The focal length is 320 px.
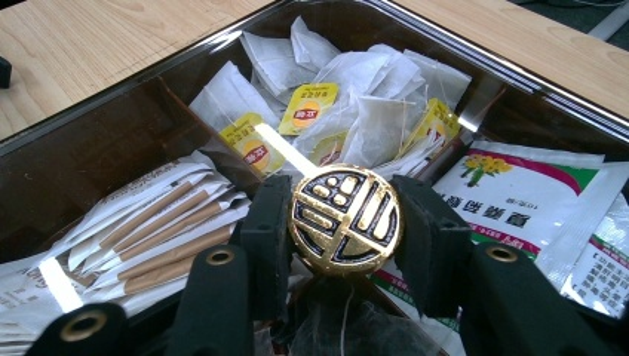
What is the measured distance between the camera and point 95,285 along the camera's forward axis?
11.6 centimetres

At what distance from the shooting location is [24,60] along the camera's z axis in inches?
10.03

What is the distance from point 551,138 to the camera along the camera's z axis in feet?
0.518

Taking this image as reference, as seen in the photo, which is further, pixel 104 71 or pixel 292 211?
pixel 104 71

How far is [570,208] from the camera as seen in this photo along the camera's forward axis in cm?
12.3

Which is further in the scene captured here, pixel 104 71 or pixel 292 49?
pixel 104 71

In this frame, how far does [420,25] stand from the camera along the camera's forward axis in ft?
0.578

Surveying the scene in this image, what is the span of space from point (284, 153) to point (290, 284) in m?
0.067

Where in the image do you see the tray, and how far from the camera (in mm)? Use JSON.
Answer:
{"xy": [104, 140], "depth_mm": 159}

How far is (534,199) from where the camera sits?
131 millimetres

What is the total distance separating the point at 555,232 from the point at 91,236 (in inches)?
7.17

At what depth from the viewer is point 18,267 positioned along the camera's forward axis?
13.4 cm

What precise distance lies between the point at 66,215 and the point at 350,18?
19.6cm

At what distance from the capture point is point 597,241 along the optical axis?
0.116 m

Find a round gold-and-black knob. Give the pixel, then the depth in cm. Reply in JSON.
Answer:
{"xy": [344, 220], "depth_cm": 8.1}

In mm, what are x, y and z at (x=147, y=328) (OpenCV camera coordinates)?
(-31, 28, 60)

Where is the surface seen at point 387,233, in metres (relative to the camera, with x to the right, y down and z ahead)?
(0.018, 0.014, 0.081)

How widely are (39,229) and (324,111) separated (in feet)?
0.501
